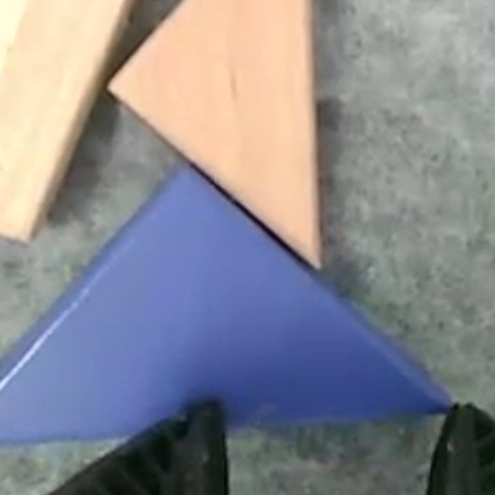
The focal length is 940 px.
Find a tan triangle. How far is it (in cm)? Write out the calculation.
Pixel: (240, 75)
Edges: (116, 74), (312, 67)
Size in pixels = sqrt((312 - 116)^2 + (74 - 67)^2) = 196 px
Real size: about 2.3 cm
Distance = focal length * real size / size in pixels = 940 * 2.3 / 196 = 11.0 cm
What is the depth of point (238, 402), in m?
0.117
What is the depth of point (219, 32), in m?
0.110
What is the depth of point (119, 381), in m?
0.115
